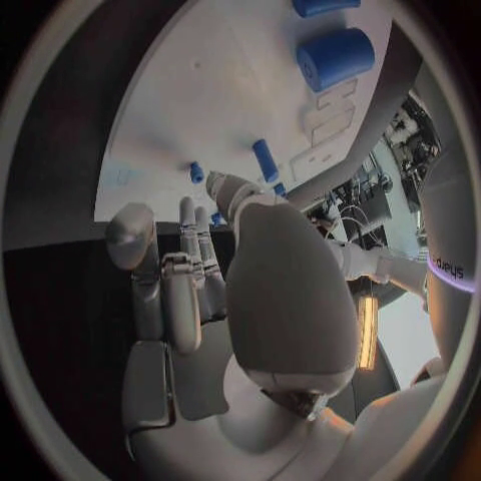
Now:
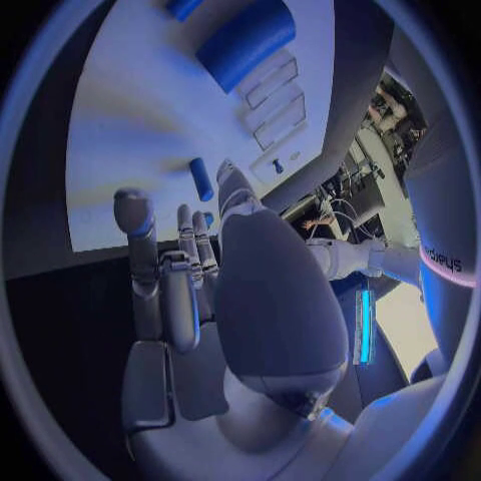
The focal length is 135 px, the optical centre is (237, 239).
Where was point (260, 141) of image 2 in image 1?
[313, 138]
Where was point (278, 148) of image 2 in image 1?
[320, 148]
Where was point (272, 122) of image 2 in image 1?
[326, 125]
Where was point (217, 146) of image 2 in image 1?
[276, 134]
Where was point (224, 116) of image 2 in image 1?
[292, 108]
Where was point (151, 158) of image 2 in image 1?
[220, 126]
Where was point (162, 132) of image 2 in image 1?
[241, 103]
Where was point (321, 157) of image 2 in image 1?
[344, 162]
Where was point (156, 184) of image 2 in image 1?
[212, 157]
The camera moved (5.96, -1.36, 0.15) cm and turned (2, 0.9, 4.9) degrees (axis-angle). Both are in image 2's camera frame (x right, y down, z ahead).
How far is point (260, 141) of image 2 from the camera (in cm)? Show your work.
Same point in image 1: (313, 138)
Lens distortion: too large to triangulate
Depth by eye ≈ 14.2 cm
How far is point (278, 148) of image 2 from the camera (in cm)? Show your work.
Same point in image 1: (320, 148)
Lens distortion: too large to triangulate
Depth by eye ≈ 19.2 cm
